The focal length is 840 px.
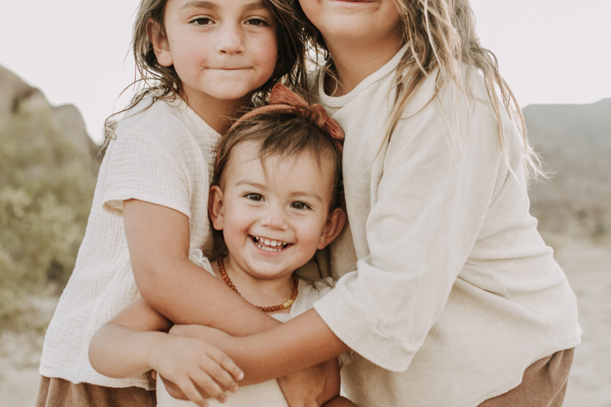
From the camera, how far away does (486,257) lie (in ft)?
5.73

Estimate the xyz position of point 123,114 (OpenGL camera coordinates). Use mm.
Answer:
(-408, 203, -1970)

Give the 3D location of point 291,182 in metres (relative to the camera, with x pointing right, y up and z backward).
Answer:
(-0.03, 0.04, -1.74)

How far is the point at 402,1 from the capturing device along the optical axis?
1777 mm

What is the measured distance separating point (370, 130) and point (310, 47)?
1.31ft

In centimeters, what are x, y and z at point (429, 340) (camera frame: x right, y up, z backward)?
(26, -29, -174)

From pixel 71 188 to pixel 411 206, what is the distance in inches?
344

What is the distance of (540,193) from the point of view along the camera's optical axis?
3084cm

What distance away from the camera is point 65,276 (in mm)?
10660

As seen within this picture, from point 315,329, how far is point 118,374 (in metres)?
0.39

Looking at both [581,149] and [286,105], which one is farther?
[581,149]

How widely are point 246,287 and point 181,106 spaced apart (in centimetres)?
44

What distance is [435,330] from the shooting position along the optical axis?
174 cm

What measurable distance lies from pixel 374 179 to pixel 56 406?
31.8 inches

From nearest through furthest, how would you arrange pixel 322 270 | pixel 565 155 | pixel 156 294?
pixel 156 294
pixel 322 270
pixel 565 155

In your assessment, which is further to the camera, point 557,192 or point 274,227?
point 557,192

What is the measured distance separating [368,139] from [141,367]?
0.64 m

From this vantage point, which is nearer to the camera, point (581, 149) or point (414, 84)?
point (414, 84)

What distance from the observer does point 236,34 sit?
1903 millimetres

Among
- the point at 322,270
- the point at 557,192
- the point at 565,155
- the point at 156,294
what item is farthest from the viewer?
the point at 565,155

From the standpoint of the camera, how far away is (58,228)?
7.02 metres

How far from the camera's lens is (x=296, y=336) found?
1583 millimetres

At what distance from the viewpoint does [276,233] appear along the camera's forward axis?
1.75 metres
